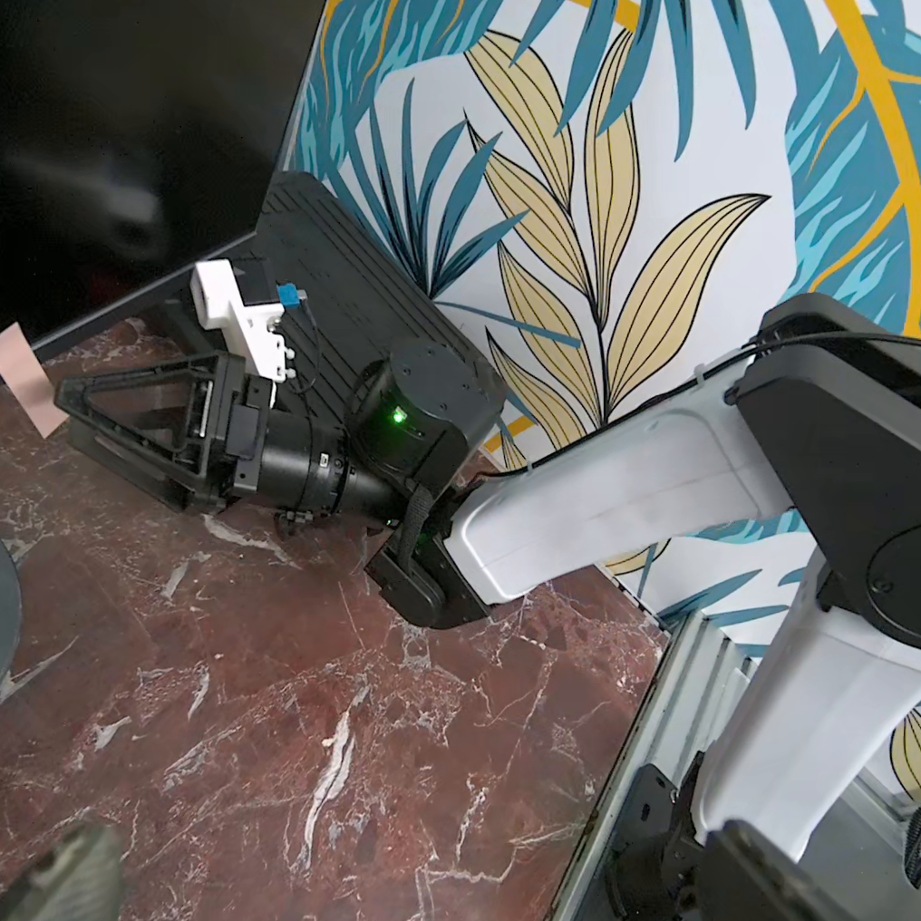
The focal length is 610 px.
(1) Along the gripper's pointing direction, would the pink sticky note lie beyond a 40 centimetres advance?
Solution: no
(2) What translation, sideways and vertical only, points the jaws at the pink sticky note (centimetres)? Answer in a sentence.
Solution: Before approaching the pink sticky note, the arm must first move 19.8 centimetres left and 1.5 centimetres up.
